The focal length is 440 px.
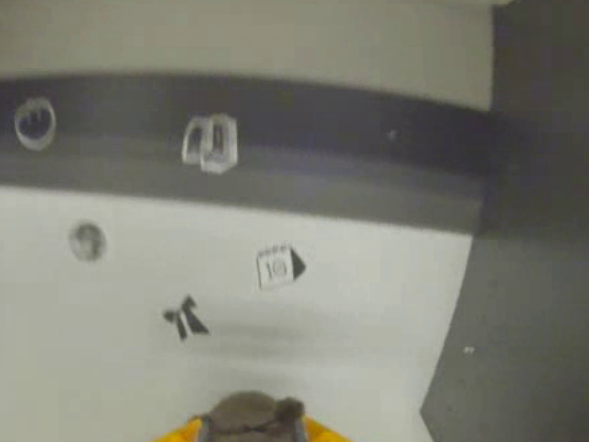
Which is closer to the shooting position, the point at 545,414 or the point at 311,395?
the point at 545,414

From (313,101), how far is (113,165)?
0.181 m

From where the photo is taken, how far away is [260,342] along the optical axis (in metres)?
0.368

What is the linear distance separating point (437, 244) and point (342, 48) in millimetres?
204

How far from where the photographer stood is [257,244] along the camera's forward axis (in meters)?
0.357

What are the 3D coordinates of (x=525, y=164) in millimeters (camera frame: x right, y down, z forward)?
(167, -50, 276)

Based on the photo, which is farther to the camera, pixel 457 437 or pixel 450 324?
pixel 450 324

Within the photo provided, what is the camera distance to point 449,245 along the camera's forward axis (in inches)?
14.06

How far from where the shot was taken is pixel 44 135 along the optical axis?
340mm

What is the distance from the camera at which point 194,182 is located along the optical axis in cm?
34.9

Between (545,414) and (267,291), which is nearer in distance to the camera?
(545,414)

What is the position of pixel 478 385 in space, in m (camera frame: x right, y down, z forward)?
(0.147, 0.139, 0.290)

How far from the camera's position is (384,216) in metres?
0.355

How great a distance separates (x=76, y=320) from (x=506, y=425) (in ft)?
1.249

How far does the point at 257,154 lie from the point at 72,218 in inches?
7.00

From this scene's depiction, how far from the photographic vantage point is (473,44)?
33.3cm

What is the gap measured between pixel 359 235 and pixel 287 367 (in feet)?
0.498

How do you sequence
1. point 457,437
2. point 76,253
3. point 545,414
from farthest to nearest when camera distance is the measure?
point 76,253, point 457,437, point 545,414

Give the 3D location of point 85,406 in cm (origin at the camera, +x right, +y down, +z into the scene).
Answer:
(-18.8, 18.8, 32.1)

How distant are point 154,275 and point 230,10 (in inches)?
10.80

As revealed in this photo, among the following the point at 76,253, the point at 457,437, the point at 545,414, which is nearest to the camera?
the point at 545,414

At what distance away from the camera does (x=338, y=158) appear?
1.143 feet

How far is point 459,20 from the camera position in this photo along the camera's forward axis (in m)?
0.331
